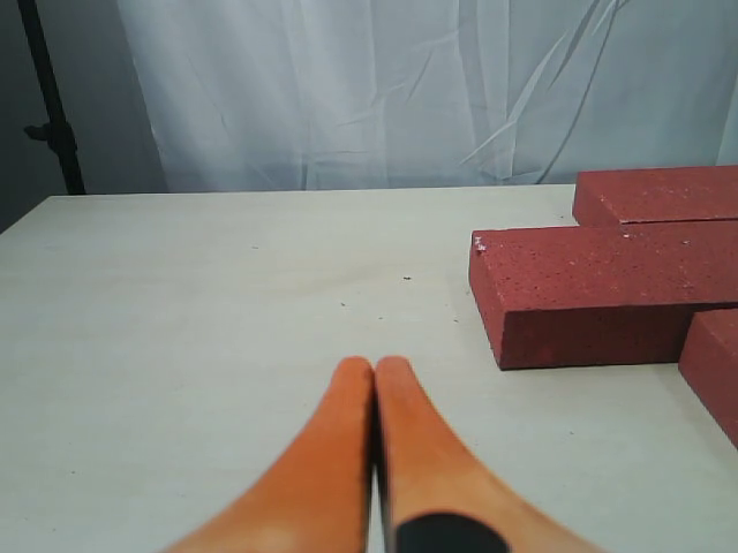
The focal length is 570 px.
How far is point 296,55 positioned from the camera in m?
0.667

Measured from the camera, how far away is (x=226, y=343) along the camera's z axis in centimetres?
43.9

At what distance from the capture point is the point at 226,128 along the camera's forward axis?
0.709m

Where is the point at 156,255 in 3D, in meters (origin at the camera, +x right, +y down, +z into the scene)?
(-0.211, 0.004, 0.568)

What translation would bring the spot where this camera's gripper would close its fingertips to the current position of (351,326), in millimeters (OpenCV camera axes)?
(-15, 29, 334)

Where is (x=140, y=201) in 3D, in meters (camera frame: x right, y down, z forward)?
(-0.275, -0.060, 0.690)

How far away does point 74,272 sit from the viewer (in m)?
0.543

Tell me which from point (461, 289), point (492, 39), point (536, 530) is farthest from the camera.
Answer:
point (492, 39)

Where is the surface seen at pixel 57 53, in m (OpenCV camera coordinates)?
(-0.363, -0.231, 0.671)

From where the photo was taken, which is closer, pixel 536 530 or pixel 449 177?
pixel 536 530

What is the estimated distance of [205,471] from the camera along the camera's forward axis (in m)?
0.335

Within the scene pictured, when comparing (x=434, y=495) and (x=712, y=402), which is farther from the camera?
(x=712, y=402)

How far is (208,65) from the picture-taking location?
0.673 meters

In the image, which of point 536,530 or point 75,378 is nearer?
point 536,530

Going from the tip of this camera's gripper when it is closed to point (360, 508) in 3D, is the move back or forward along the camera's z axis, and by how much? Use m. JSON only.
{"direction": "back", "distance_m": 0.052}

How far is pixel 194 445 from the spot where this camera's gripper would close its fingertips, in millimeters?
272

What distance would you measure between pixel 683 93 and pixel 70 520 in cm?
73.2

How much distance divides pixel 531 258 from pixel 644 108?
1.220ft

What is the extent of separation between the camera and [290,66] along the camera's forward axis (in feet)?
2.207

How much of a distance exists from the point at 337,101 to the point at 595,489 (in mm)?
516

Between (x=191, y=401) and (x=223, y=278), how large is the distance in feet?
0.528

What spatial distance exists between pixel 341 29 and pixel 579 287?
416 millimetres

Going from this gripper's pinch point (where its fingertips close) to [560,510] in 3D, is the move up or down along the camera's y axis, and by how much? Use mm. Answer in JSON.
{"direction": "down", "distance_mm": 107}

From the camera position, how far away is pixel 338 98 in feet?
2.264

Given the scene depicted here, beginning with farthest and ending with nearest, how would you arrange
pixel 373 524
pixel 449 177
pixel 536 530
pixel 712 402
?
pixel 449 177
pixel 712 402
pixel 373 524
pixel 536 530

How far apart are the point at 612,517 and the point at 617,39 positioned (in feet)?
1.780

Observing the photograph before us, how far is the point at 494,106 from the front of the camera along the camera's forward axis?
694mm
